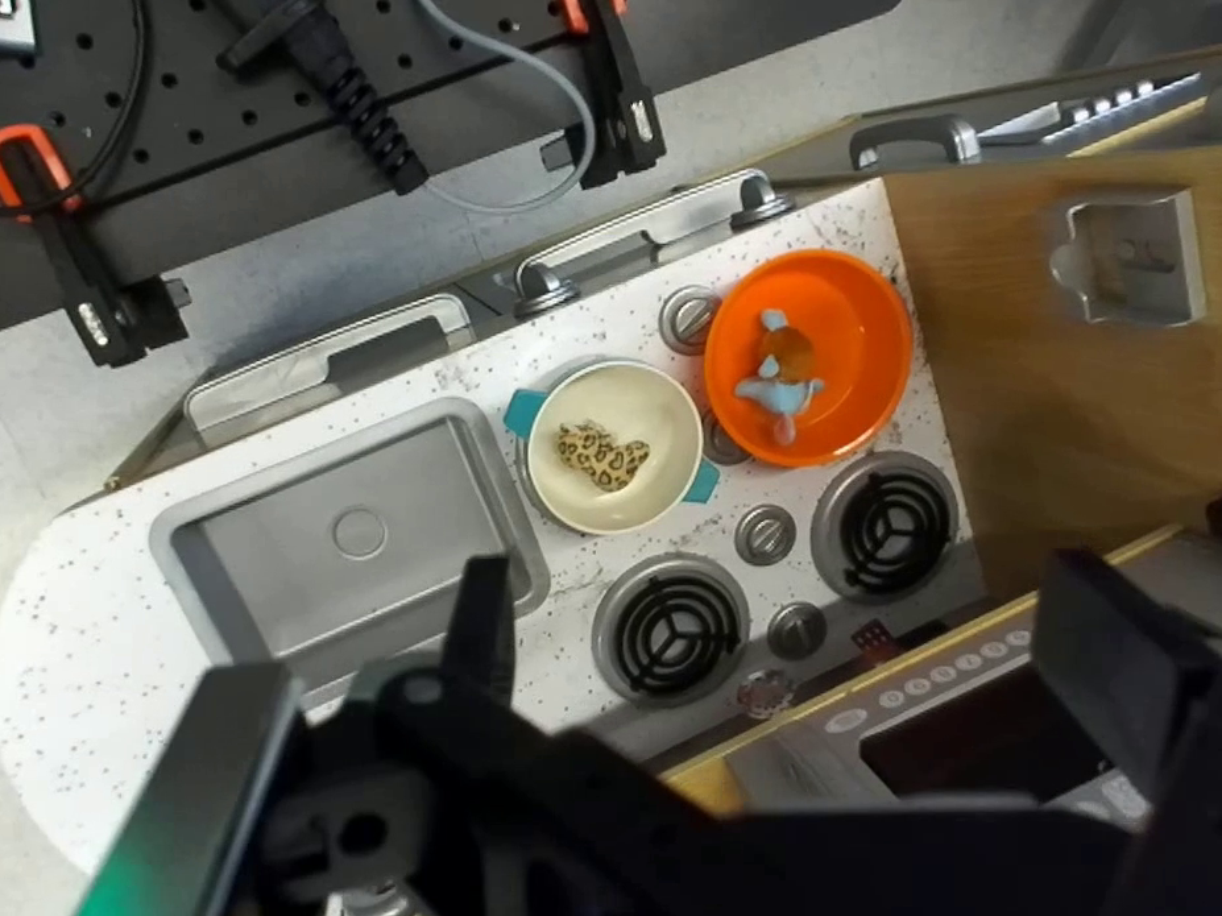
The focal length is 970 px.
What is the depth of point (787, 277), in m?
0.718
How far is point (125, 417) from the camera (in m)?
1.202
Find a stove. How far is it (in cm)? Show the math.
Position in the image: (672, 617)
Edge pixels: (595, 630), (746, 630)
Size in pixels = 746 - 595 = 151 px
Physical size ≈ 13.1 cm
Distance = focal length × physical size / size in pixels = 970 × 13.1 / 151 = 84.2 cm
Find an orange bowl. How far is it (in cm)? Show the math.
Position in the image: (824, 287)
Edge pixels: (741, 446), (873, 270)
Size in pixels = √((873 - 741)² + (446 - 270)²) = 220 px
Physical size ≈ 16.1 cm
Distance = focal length × physical size / size in pixels = 970 × 16.1 / 220 = 71.0 cm
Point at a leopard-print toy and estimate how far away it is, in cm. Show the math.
Position in the image: (591, 452)
Edge pixels: (556, 441), (637, 471)
Size in pixels = √((637 - 556)² + (471 - 441)²) = 86 px
Physical size ≈ 6.6 cm
Distance = focal length × physical size / size in pixels = 970 × 6.6 / 86 = 74.4 cm
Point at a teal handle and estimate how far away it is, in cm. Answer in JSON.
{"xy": [526, 400], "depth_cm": 70.8}
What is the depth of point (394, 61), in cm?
47.5
